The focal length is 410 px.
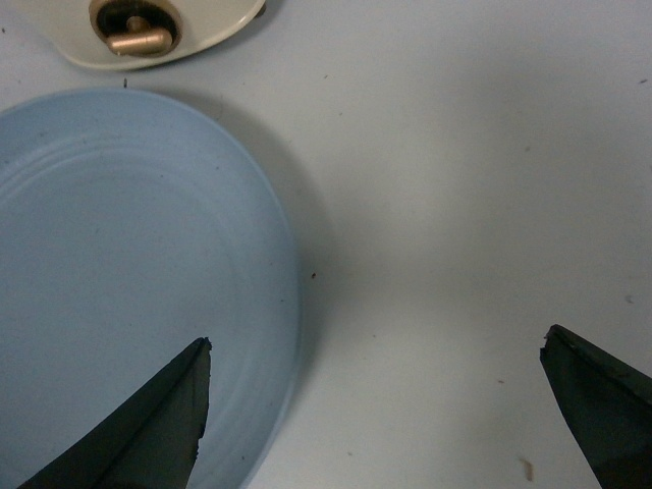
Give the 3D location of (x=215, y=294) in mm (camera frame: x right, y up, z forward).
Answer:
(-54, -22, 197)

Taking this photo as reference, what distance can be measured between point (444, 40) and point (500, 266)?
0.13 meters

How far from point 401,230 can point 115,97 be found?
16.0 centimetres

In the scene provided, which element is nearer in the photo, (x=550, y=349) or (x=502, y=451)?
(x=550, y=349)

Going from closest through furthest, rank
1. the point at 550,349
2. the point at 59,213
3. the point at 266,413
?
the point at 550,349 < the point at 266,413 < the point at 59,213

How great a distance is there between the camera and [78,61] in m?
0.21

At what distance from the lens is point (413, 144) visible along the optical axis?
0.21m

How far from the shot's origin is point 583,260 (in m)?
0.19

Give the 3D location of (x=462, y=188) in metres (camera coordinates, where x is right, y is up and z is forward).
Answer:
(0.067, 0.030, 0.199)

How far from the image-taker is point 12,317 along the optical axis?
0.683ft

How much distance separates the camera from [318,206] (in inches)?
8.03

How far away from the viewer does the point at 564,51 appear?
21.0 centimetres

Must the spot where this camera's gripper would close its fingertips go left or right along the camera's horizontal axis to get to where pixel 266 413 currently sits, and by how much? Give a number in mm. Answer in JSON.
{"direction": "left", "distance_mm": 33}

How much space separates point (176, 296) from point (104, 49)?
0.13 metres

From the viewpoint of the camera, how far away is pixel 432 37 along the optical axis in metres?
0.22

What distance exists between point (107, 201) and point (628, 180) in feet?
0.86

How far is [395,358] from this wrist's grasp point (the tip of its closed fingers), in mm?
92

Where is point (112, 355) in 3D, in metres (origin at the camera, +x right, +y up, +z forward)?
(-0.105, -0.052, 0.198)

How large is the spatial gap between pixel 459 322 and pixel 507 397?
0.04m

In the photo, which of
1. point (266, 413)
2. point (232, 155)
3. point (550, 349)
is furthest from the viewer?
point (232, 155)

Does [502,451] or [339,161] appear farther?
[339,161]

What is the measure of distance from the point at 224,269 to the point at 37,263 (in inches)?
4.12

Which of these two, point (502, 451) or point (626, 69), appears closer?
point (502, 451)

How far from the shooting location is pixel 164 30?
190mm

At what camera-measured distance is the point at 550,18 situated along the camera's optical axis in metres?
0.21

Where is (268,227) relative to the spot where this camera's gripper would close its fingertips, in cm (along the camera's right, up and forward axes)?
(-3.5, 3.3, 9.0)

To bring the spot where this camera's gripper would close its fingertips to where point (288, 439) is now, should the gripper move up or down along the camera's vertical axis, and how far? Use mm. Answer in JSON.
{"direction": "down", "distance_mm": 63}
